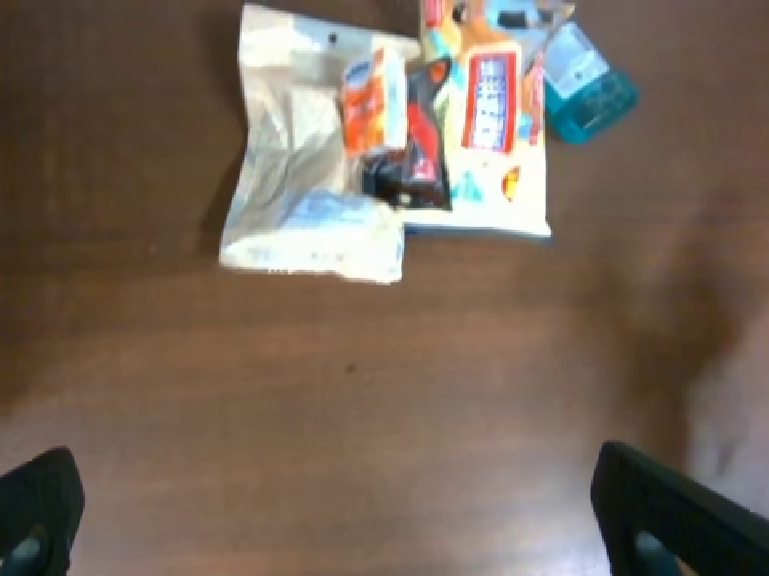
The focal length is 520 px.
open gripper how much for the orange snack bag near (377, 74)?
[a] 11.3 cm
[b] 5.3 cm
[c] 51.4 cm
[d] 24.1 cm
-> [b] 5.3 cm
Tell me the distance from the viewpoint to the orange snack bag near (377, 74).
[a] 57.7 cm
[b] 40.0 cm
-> [b] 40.0 cm
